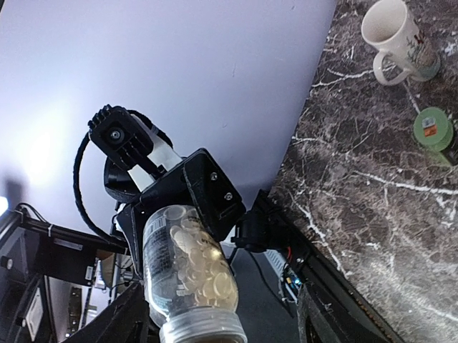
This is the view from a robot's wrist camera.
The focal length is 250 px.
Q1. In the picture, would the cream mug seen at [390, 28] be moved right or left to get to the bottle seen at [191, 294]?
A1. Left

Q2. which way does the green canister seen at [433, 128] need to move to get to the bottle seen at [191, 294]? left or right?
A2. Left

Q3. would the bottle seen at [191, 294] travel farther from the camera or closer to it on its way to the cream mug seen at [390, 28]?
A3. Farther

Q4. vertically in the picture, does the green canister seen at [433, 128] go down or up to reach the cream mug seen at [390, 28]?
A4. Up

